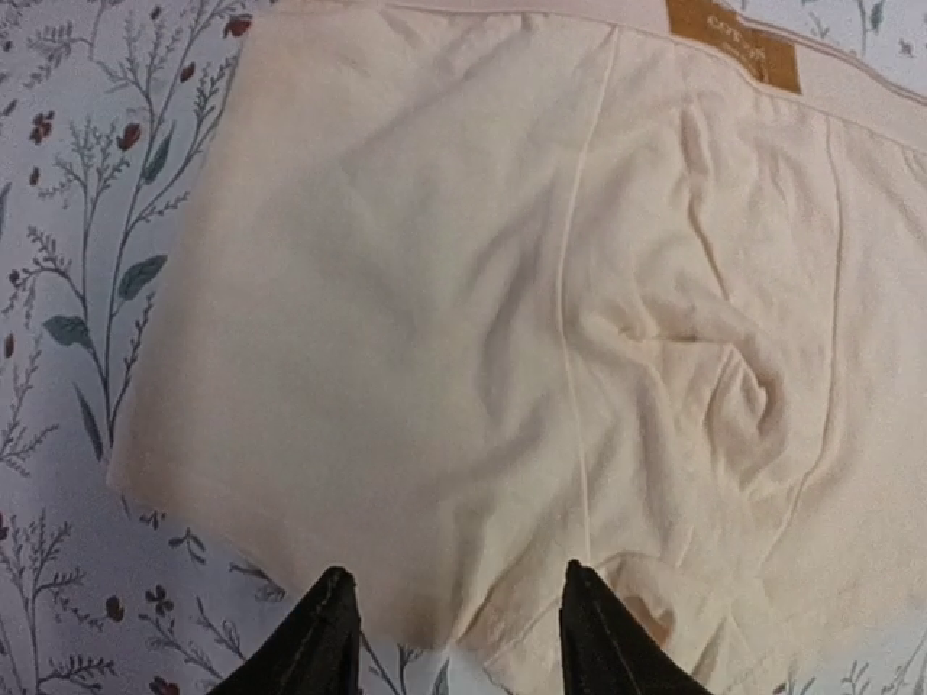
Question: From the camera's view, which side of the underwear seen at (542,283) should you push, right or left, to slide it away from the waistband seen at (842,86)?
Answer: right

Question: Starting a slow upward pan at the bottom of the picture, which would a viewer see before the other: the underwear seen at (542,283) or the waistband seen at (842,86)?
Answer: the underwear

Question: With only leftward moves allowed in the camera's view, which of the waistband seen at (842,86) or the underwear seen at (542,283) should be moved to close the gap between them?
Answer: the waistband

